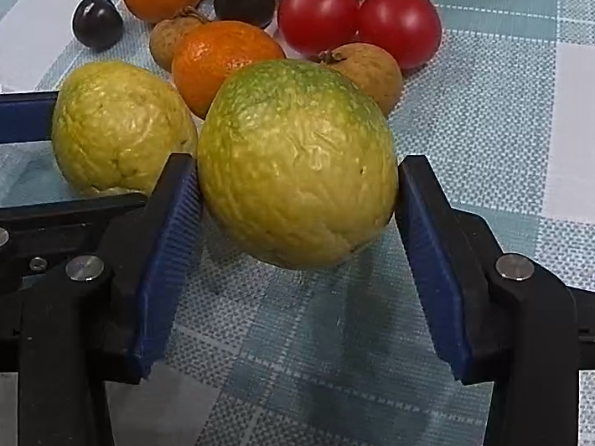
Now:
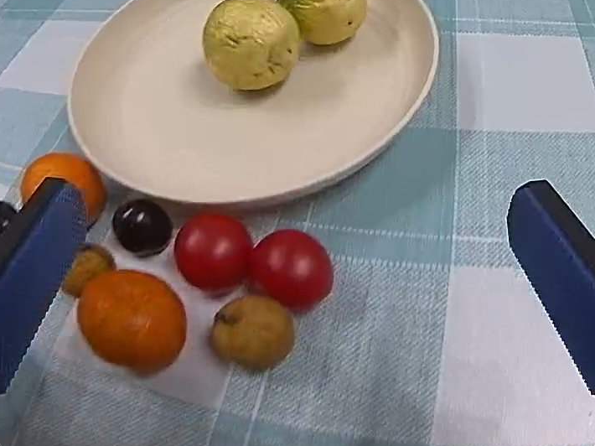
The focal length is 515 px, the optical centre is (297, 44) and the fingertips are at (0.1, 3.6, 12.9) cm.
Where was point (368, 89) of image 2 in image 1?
out of view
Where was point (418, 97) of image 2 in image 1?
out of view
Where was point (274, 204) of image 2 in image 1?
out of view
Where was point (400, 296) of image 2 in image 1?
[508, 65]
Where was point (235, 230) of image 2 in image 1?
out of view
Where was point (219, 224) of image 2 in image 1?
out of view
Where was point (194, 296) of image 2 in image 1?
[298, 53]
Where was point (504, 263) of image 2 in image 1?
out of view
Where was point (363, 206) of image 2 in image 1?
out of view
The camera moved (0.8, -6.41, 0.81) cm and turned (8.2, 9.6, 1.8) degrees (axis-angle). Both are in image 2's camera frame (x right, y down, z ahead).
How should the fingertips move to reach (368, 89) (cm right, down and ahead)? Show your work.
Match in image 1: out of view, so can't triangulate
Depth ≈ 26.2 cm
Right of the camera = (x − centre x) × depth / focal length = (368 − 297) × 26.2 / 515 = 3.6 cm
Down from the camera = (y − centre y) × depth / focal length = (89 − 44) × 26.2 / 515 = 2.3 cm
Offset = (right, down, depth) − fingertips = (3.6, 2.3, 26.2) − (0.1, 3.6, 12.9) = (3.5, -1.3, 13.3) cm
Would the fingertips close on that exact spot? no
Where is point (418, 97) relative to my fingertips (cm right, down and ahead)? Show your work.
Match in image 1: out of view, so can't triangulate
Depth ≈ 21.9 cm
Right of the camera ≈ 5.3 cm
Down from the camera ≈ 2.3 cm
Offset = (right, down, depth) − fingertips = (5.3, 2.3, 21.9) − (0.1, 3.6, 12.9) = (5.2, -1.3, 9.0) cm
Would the fingertips close on that exact spot? no
